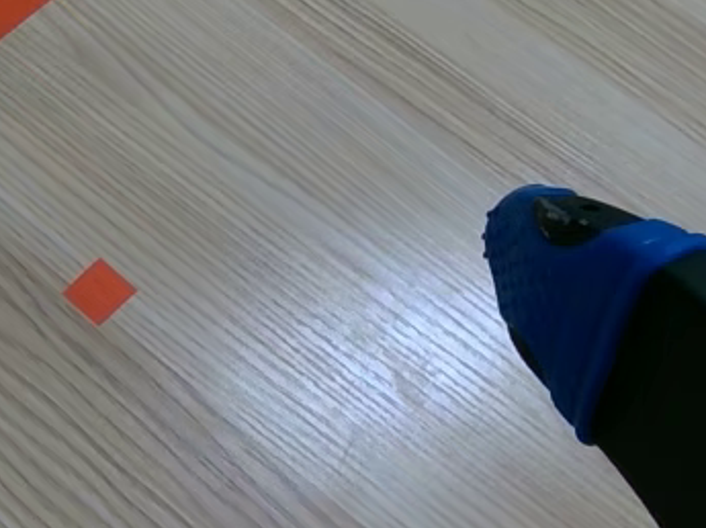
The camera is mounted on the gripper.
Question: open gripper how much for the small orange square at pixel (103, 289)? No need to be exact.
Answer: roughly 20 mm

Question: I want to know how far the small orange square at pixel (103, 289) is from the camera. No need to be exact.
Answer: It's roughly 309 mm from the lens.

